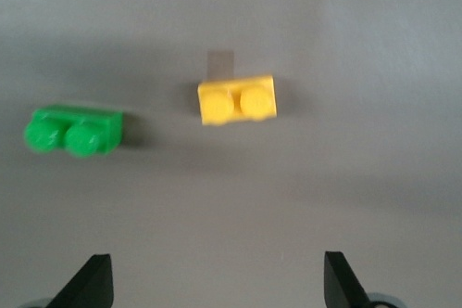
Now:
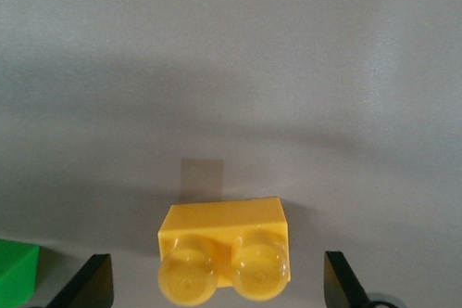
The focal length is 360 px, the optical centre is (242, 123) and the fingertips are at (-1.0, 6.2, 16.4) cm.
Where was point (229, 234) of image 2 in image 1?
[238, 87]
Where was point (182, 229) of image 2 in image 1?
[210, 87]
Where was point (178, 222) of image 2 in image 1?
[208, 85]
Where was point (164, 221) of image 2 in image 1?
[200, 86]
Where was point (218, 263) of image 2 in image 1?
[232, 103]
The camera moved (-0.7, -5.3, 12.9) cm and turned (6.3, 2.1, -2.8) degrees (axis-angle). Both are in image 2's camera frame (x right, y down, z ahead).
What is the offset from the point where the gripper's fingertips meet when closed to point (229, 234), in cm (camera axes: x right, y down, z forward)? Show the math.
In image 1: (238, 87)
Lens distortion: small
Without the rotation = (238, 87) rotated by (-6.3, -2.1, 2.8) degrees = (226, 126)
Shift in y = 126 − 234 = -108 px
Pixels from centre = 126 − 123 = 3 px
Depth = (focal length × move down − pixels from centre × move ahead) / shift = (360 × (-5.3) − 3 × 12.9) / (-108) = (-1908 − 38.7) / (-108) = -1946.7 / (-108) = 18.0 cm
Right of the camera = (x − centre x) × depth / focal length = (229 − 242) × 18.0 / 360 = -0.7 cm
Down from the camera = (y − centre y) × depth / focal length = (234 − 123) × 18.0 / 360 = 5.5 cm
Offset = (right, down, depth) − fingertips = (-0.7, 5.5, 18.0) − (-1.0, 6.2, 16.4) = (0.3, -0.7, 1.6) cm
Between the fingers? no
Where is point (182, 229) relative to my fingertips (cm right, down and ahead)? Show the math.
In image 1: (210, 87)
Lens distortion: small
Without the rotation = (210, 87) rotated by (-6.3, -2.1, 2.8) degrees = (198, 125)
Shift in y = 125 − 229 = -104 px
Pixels from centre = 125 − 123 = 2 px
Depth = (focal length × move down − pixels from centre × move ahead) / shift = (360 × (-5.3) − 2 × 12.9) / (-104) = (-1908 − 25.8) / (-104) = -1933.8 / (-104) = 18.6 cm
Right of the camera = (x − centre x) × depth / focal length = (182 − 242) × 18.6 / 360 = -3.1 cm
Down from the camera = (y − centre y) × depth / focal length = (229 − 123) × 18.6 / 360 = 5.5 cm
Offset = (right, down, depth) − fingertips = (-3.1, 5.5, 18.6) − (-1.0, 6.2, 16.4) = (-2.1, -0.7, 2.2) cm
Between the fingers? no
